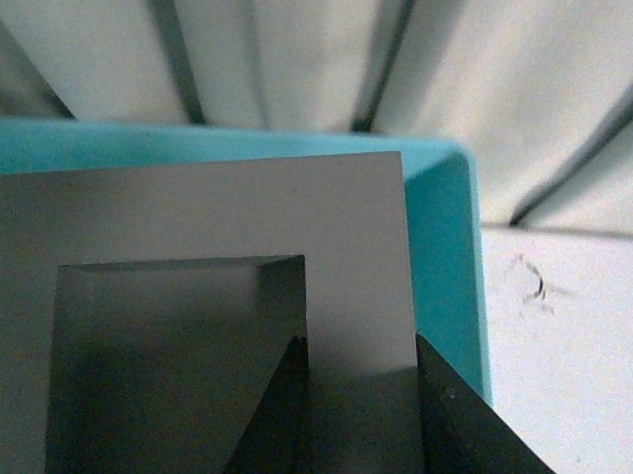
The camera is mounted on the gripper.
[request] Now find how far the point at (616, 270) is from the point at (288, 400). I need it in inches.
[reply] Approx. 12.1 in
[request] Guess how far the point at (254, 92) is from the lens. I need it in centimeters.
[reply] Approx. 21.6 cm
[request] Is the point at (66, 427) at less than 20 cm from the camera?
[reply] Yes
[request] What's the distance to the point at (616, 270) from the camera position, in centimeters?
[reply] Approx. 31.8 cm
